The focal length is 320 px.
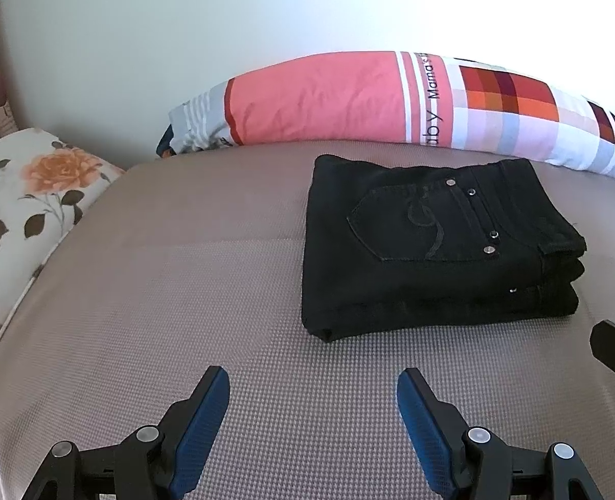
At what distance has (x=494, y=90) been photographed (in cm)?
38.5

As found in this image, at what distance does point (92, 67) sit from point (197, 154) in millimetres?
394

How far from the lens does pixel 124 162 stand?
0.68m

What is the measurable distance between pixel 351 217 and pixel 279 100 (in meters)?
0.30

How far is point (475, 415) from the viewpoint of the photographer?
0.557 feet

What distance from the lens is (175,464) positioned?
59mm

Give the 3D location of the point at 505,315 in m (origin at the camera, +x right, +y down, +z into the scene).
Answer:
(0.161, 0.049, 0.216)

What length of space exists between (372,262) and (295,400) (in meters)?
0.13

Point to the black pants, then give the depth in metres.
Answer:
(433, 243), 0.260 metres

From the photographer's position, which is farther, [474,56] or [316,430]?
[474,56]

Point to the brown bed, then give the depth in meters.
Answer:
(187, 311), 0.267 meters

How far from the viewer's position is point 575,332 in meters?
0.20

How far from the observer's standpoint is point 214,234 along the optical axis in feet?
1.16

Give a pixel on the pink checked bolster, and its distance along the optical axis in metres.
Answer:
(362, 95), 0.447 metres

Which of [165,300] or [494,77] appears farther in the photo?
[494,77]

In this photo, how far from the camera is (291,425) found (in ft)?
0.60

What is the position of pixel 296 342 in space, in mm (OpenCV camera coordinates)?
(-8, 70, 233)

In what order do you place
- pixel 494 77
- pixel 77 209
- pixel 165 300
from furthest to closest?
1. pixel 77 209
2. pixel 494 77
3. pixel 165 300

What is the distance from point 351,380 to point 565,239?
0.22 meters

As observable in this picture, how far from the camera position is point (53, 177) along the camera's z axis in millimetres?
448
